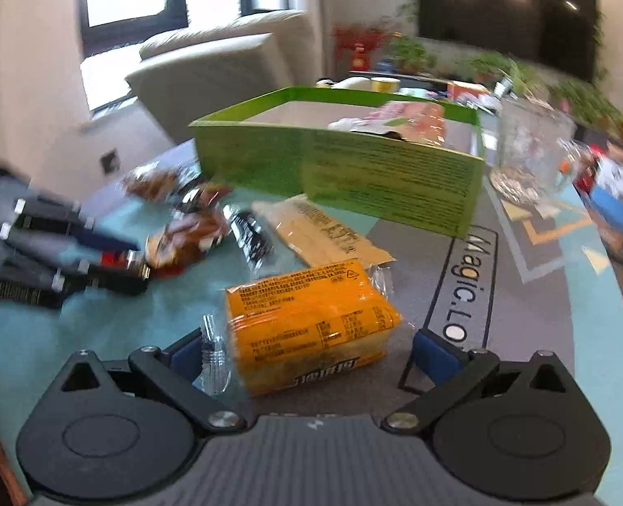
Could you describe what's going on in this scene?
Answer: A dark gripper is reaching over a table covered with a colourful mat, close to several wrapped snack packets. An open box and a clear glass stand further back. Behind the table there are a pale sofa, a window, some plants and a large dark screen.
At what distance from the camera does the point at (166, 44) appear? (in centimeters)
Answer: 65.9 cm
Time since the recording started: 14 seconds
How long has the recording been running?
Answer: The recording has been running for 14 seconds.
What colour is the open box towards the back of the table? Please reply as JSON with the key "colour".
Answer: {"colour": "green"}
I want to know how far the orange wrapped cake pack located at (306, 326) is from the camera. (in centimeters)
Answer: 10.8 cm
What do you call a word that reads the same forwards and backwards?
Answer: A word that reads the same in both directions is called a palindrome.
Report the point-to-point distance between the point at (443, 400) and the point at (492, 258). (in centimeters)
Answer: 17.5 cm
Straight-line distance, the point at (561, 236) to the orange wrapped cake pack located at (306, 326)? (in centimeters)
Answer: 26.0 cm
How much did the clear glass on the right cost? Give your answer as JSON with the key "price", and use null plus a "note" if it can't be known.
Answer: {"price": null, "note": "The photo doesn't show what the glass cost."}
